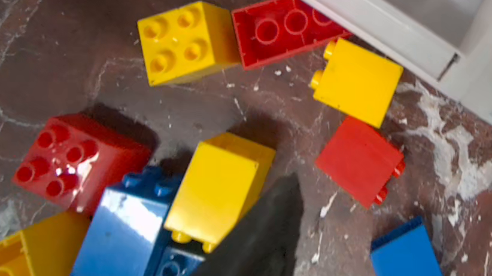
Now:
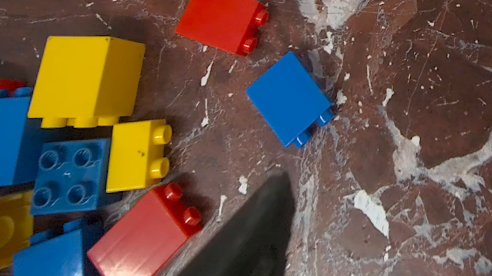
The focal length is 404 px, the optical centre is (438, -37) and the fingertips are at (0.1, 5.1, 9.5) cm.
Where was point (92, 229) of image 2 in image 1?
out of view
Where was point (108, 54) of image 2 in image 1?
[253, 181]
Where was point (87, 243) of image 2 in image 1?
out of view
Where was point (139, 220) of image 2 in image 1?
out of view
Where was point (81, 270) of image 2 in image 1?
out of view
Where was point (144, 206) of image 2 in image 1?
out of view
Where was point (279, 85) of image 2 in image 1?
[405, 260]
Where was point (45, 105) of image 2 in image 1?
[182, 219]
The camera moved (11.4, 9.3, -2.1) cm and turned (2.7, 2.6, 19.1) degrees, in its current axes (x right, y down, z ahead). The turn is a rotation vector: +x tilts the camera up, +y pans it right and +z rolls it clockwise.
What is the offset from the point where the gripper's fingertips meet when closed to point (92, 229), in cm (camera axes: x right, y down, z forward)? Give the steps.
Match in image 1: out of view, so can't triangulate
Depth ~ 21.0 cm
Right of the camera ~ -18.0 cm
Down from the camera ~ 12.9 cm
From the fingertips = (right, down, depth) - fingertips = (-18.0, 12.9, 21.0) - (0.1, 5.1, 9.5) = (-18.1, 7.8, 11.5) cm
Between the fingers? no
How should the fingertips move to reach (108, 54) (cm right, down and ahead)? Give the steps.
Match in image 1: (253, 181)
Lens distortion: small
Corrected for the turn = (253, 181) rotated by (-2.7, -2.6, -19.1) degrees = (314, 265)
Shift in y = 265 - 54 = 211 px
Pixels from centre = 265 - (-37) = 302 px
Depth = (focal length * move down - pixels from centre * move ahead) / shift = (404 * 9.3 - 302 * (-2.1)) / 211 = (3757.2 - (-634.2)) / 211 = 4391.4 / 211 = 20.8 cm
Right of the camera ~ -17.0 cm
Down from the camera ~ 4.4 cm
From the fingertips = (right, down, depth) - fingertips = (-17.0, 4.4, 20.8) - (0.1, 5.1, 9.5) = (-17.1, -0.7, 11.3) cm
Between the fingers? no
